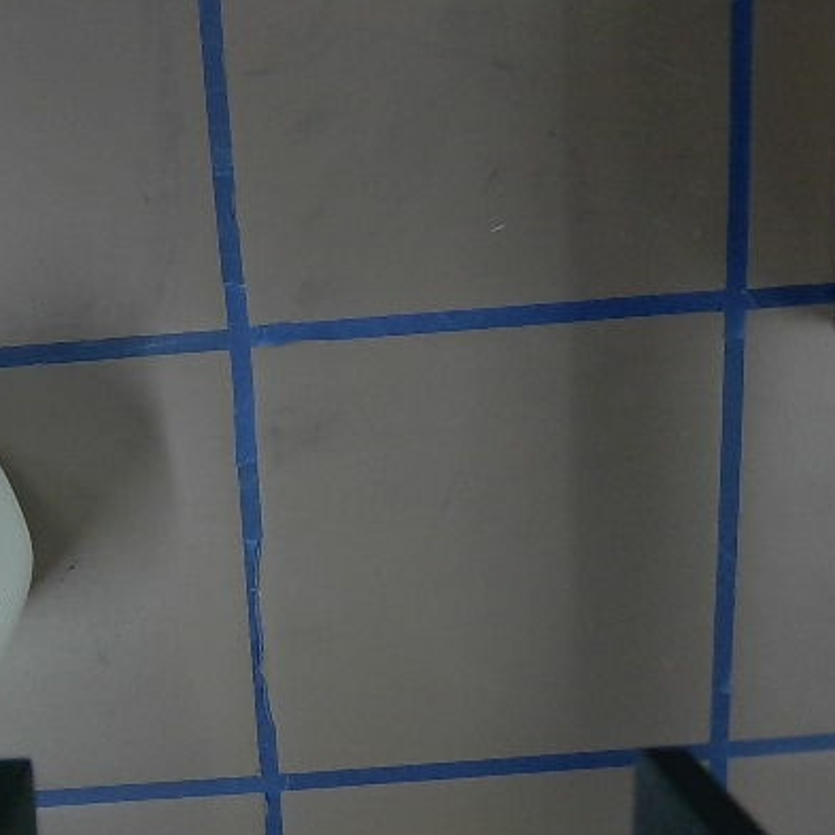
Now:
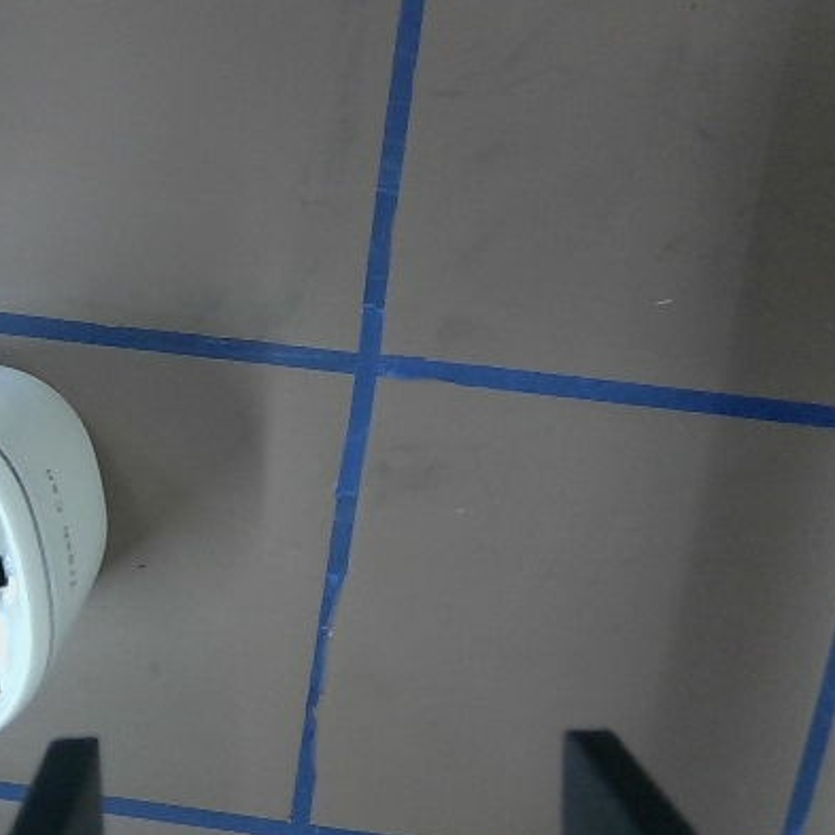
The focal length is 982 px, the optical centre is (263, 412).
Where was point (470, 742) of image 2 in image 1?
[409, 668]
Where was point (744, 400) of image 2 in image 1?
[591, 304]
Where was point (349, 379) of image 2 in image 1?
[226, 355]
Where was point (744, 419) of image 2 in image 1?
[595, 321]
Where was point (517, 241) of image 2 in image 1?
[353, 197]
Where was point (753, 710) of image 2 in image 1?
[659, 586]
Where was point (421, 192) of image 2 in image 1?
[255, 168]
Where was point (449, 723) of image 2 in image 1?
[386, 655]
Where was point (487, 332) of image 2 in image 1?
[344, 287]
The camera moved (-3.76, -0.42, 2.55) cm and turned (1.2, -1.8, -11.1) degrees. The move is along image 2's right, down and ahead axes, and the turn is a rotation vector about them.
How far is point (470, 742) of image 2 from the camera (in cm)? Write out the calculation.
Match in image 1: (409, 668)
Lens distortion: small
With the camera's turn undone = (409, 668) rotated by (-1.2, 1.8, 11.1) degrees = (387, 718)
Parallax in x = 387 - 470 = -83 px
Pixels from centre = 387 - 263 = 124 px
Depth = (focal length · move right - pixels from centre · move ahead) / parallax = (982 · (-3.76) - 124 · 2.55) / (-83) = (-3692.32 - 316.2) / (-83) = -4008.52 / (-83) = 48.3 cm
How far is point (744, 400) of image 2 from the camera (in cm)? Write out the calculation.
Match in image 1: (591, 304)
Lens distortion: small
With the camera's turn undone = (591, 304) rotated by (-1.2, 1.8, 11.1) degrees = (638, 392)
Parallax in x = 638 - 744 = -106 px
Pixels from centre = 638 - 263 = 375 px
Depth = (focal length · move right - pixels from centre · move ahead) / parallax = (982 · (-3.76) - 375 · 2.55) / (-106) = (-3692.32 - 956.25) / (-106) = -4648.57 / (-106) = 43.9 cm
